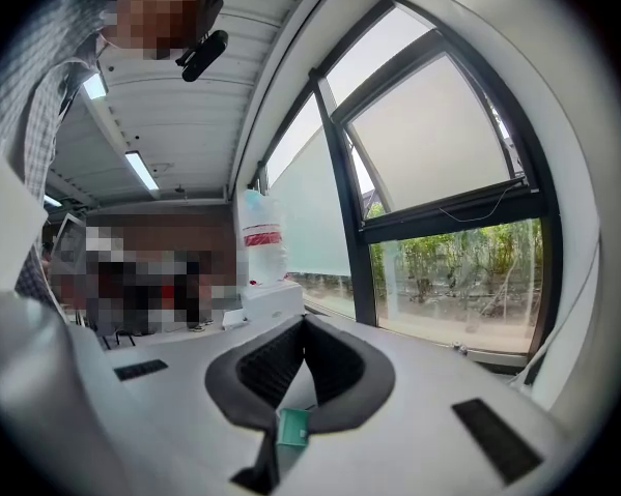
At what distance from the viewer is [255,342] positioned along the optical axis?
7.3 cm

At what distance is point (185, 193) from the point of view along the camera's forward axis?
2885 millimetres

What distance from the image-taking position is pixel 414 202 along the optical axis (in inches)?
29.56

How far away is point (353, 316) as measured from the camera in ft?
3.761

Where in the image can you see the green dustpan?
[292, 429]

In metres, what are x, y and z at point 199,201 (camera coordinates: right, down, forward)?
(-2.571, -1.066, 3.063)

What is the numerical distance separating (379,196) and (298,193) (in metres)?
0.886

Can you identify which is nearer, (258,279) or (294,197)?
(258,279)

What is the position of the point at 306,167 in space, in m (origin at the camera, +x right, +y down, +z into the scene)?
(-0.035, -0.751, 1.346)

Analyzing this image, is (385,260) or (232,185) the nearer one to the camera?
(385,260)

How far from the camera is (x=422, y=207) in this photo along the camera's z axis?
1.888ft

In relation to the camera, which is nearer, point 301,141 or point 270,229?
point 270,229

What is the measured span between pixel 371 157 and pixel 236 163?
7.695 feet

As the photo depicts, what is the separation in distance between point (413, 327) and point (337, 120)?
4.502 feet

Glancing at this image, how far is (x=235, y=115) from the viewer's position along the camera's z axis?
4.885 feet

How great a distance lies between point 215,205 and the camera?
3.367 m

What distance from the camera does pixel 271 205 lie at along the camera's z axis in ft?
2.493

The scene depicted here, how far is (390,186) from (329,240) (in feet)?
1.988
